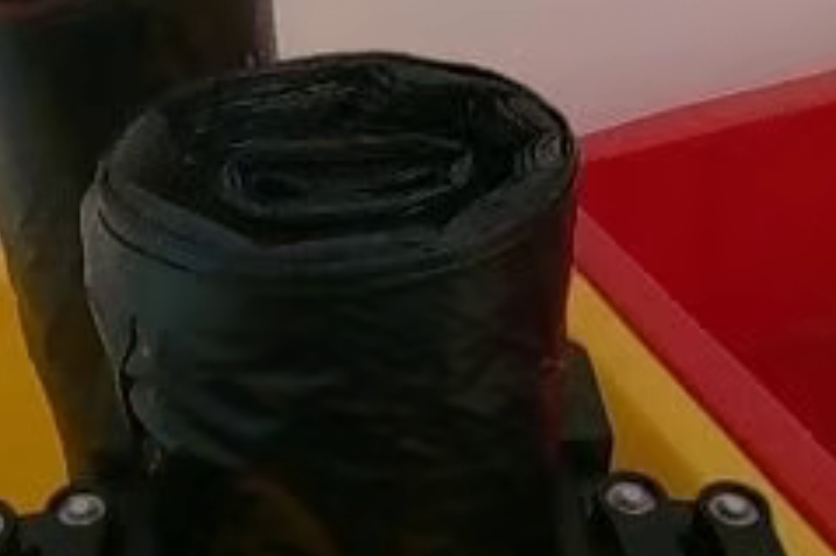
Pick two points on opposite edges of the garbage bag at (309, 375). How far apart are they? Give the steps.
True span ≈ 4.7 cm
Edge pixels: (123, 385), (559, 363)
Apparent span = √((559 − 123)² + (385 − 363)²) = 437 px
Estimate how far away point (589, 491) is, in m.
0.160
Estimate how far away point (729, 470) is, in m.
0.226
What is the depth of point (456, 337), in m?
0.138
